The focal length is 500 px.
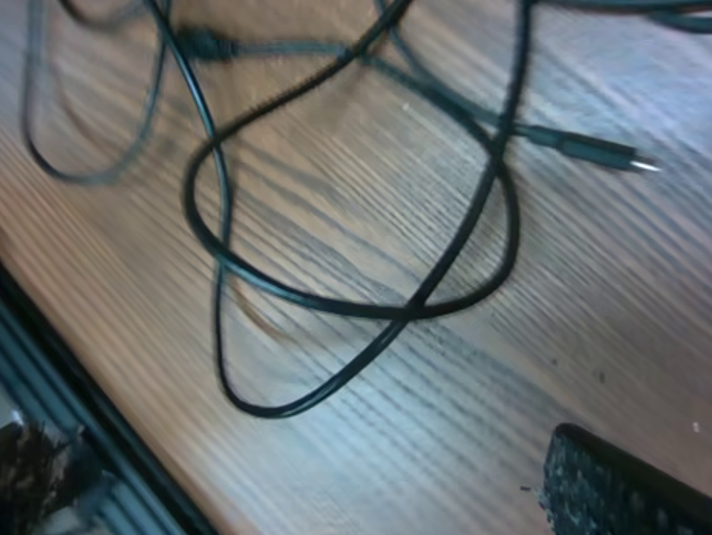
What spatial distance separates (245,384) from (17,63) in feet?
0.841

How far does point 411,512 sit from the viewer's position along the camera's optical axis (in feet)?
0.785

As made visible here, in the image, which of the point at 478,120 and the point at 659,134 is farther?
the point at 478,120

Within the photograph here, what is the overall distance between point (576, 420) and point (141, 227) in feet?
0.785

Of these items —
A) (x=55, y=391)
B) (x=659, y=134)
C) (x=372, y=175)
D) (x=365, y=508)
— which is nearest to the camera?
(x=659, y=134)

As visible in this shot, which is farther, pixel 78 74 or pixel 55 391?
pixel 55 391

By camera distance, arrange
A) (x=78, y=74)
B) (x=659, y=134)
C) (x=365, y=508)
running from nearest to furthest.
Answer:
1. (x=659, y=134)
2. (x=365, y=508)
3. (x=78, y=74)

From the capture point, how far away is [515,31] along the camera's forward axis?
0.191 m

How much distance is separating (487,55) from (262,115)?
0.104 m

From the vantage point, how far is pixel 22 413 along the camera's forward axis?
32.0 cm

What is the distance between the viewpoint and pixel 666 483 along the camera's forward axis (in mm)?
73

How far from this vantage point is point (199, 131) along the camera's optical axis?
0.828 feet

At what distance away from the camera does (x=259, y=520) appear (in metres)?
0.278

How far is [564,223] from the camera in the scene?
0.195m

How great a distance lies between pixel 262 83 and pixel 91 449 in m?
0.241

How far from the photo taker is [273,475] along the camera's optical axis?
26.9cm

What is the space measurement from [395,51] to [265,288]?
4.88 inches

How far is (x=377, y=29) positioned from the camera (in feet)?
0.681

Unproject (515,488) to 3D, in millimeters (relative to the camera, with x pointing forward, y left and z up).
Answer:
(218, -67, -94)

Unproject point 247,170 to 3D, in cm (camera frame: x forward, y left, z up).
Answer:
(24.5, 5.5, 4.8)

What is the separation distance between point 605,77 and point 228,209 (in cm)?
17.2

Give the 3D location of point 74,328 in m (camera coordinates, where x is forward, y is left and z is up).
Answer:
(0.316, 0.190, -0.041)

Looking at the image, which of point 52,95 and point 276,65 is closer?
point 276,65
